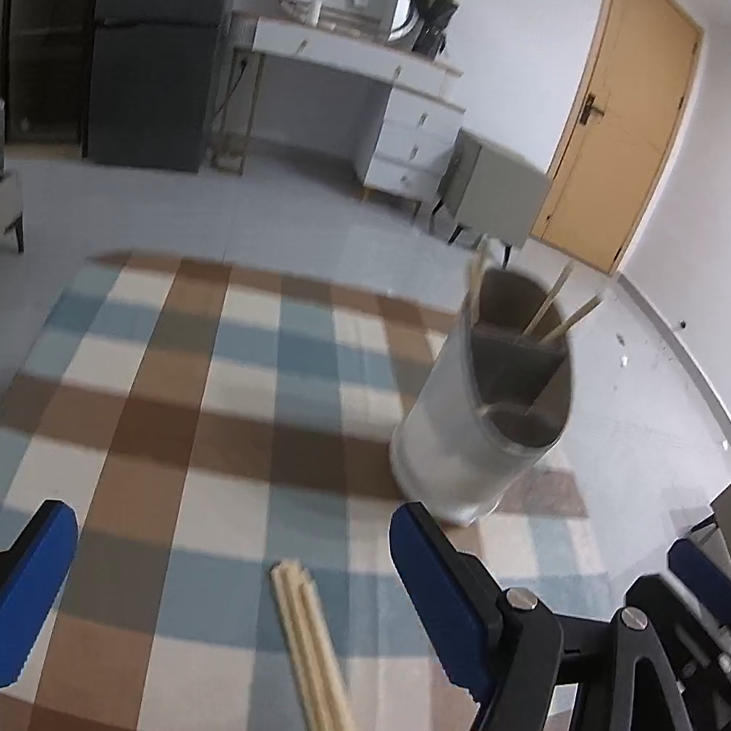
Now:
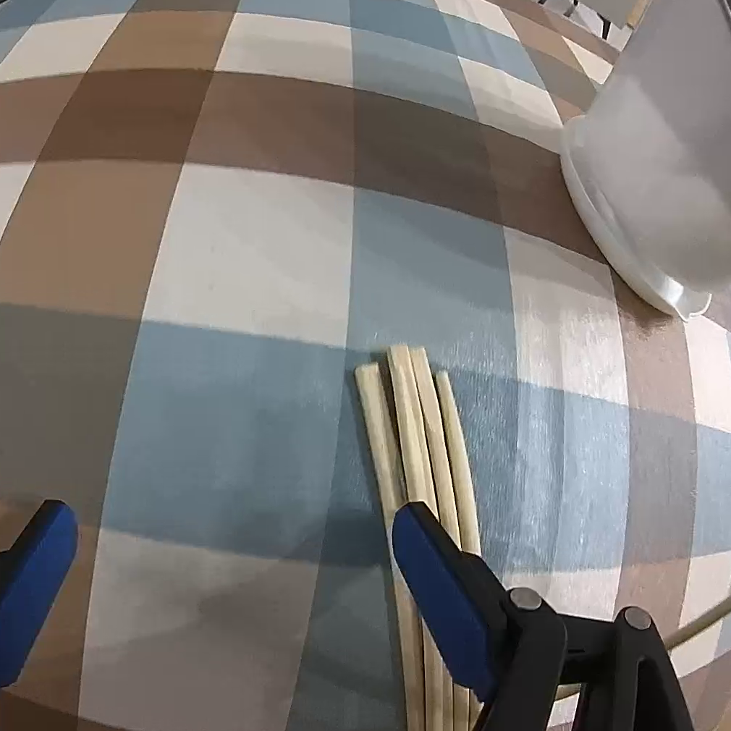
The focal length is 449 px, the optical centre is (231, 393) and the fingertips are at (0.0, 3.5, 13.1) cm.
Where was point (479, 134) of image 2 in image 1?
[341, 442]
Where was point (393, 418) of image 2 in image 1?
[286, 592]
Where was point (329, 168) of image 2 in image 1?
[257, 475]
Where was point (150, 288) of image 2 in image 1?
[175, 532]
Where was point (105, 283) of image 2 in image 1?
[152, 526]
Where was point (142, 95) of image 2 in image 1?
[163, 421]
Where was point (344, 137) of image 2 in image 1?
[266, 456]
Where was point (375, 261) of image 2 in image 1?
[277, 522]
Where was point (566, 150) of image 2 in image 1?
[392, 444]
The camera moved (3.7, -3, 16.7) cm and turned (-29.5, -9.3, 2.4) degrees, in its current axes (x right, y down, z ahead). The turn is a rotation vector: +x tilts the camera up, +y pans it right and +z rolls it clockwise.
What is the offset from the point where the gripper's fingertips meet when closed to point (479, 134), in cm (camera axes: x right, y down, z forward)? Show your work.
Match in image 1: (341, 442)
Lens distortion: too large to triangulate
Estimated depth ≈ 15.4 cm
Right of the camera ≈ 11.2 cm
Down from the camera ≈ -11.7 cm
From the fingertips = (right, down, depth) - fingertips = (11.2, -11.7, 15.4) - (0.0, 3.5, 13.1) = (11.2, -15.2, 2.3) cm
Between the fingers? no
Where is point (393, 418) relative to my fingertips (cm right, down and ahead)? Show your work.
Match in image 1: (286, 592)
Lens distortion: too large to triangulate
Estimated depth ≈ 12.5 cm
Right of the camera ≈ 4.7 cm
Down from the camera ≈ 0.7 cm
From the fingertips = (right, down, depth) - fingertips = (4.7, 0.7, 12.5) - (0.0, 3.5, 13.1) = (4.7, -2.8, -0.6) cm
Between the fingers? no
